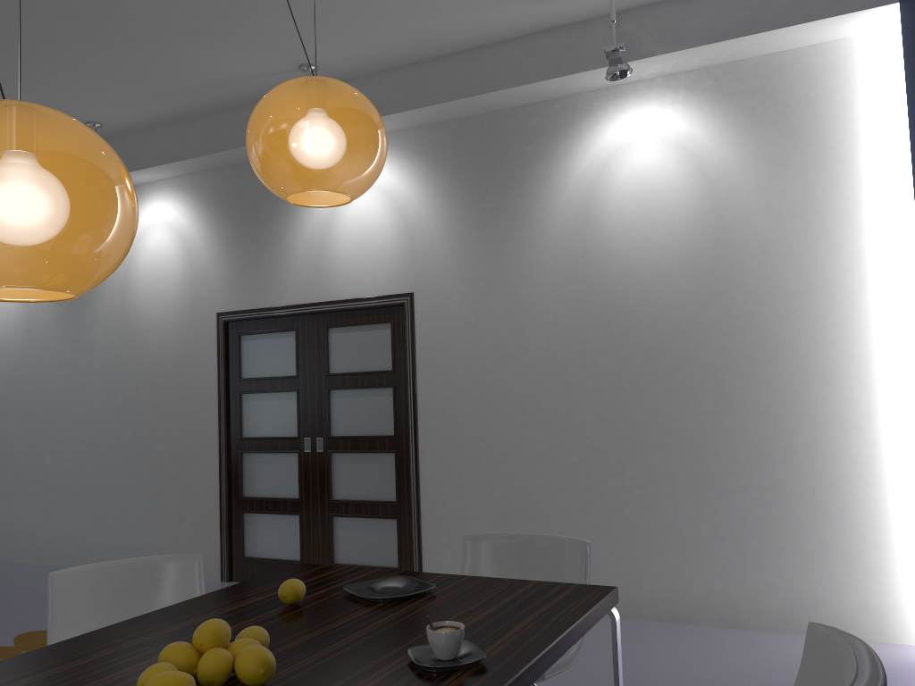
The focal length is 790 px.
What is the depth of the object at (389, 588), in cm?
229.5
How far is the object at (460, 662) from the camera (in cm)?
167.9
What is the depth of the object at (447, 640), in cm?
168.9
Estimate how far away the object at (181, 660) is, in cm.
160.5
